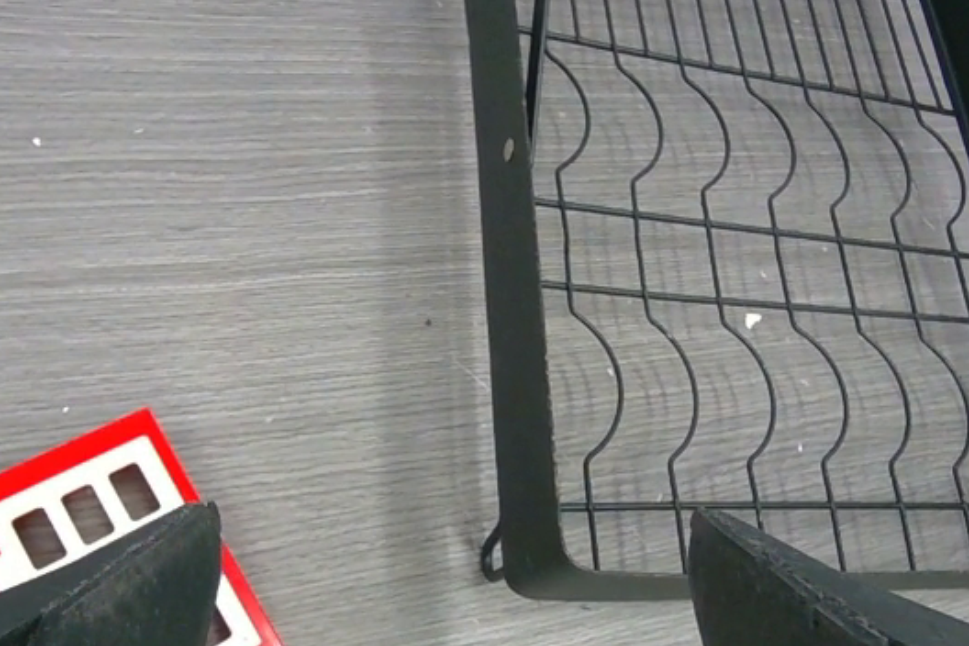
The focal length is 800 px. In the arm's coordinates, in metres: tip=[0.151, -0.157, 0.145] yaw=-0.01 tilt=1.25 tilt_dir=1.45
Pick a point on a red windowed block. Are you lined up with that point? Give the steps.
Red windowed block: at (81, 525)
Spot straight below the gripper: (334, 625)
Offset right in the picture ≈ -0.080 m
Offset up in the picture ≈ 0.022 m
Picture right, in the arm's axes = (cos(yaw), sin(yaw)) = (cos(-0.01), sin(-0.01)) = (1.000, -0.010)
Picture up, in the arm's axes = (-sin(yaw), cos(yaw)) = (0.010, 1.000)
Move = offset right · picture right + offset up · picture up = -0.080 · (1.000, -0.010) + 0.022 · (0.010, 1.000) = (-0.080, 0.023) m
New position = tip + move = (0.151, -0.157) + (-0.080, 0.023) = (0.071, -0.134) m
Length of the move = √((-0.080)² + 0.023²) = 0.083 m
Lined up (within 0.02 m)? 0.083 ≥ 0.02, so no
